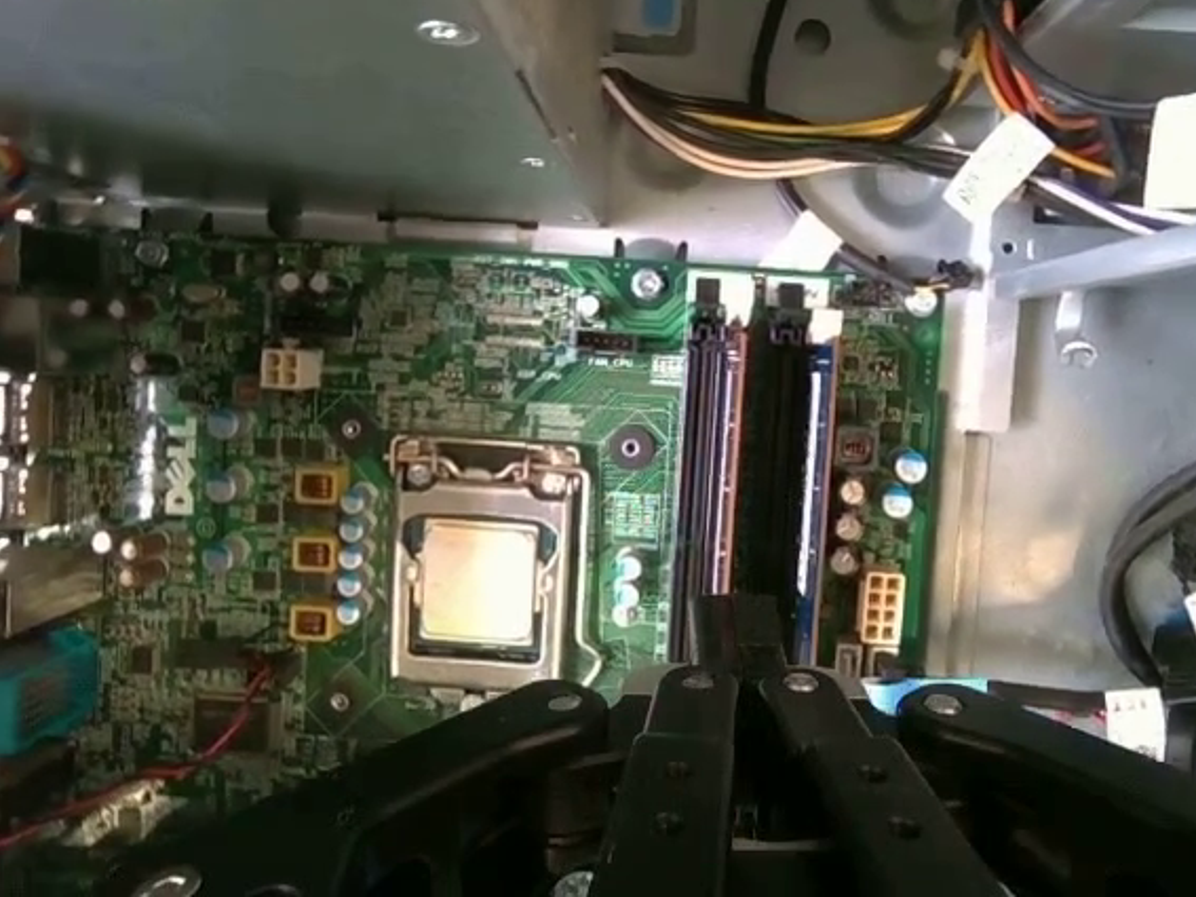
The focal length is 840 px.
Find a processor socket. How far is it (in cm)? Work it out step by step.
Pixel: (490, 549)
Opposite edges: (395, 564), (583, 564)
Size in the image = 583 - 395 = 188 px
Real size ~ 5.0 cm
Distance from the camera = focal length * real size / size in the image = 840 * 5.0 / 188 = 22.3 cm
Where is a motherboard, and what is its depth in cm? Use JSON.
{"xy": [355, 490], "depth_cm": 21.7}
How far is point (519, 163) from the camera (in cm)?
15.5
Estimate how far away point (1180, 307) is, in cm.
23.6
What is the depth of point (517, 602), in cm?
21.9
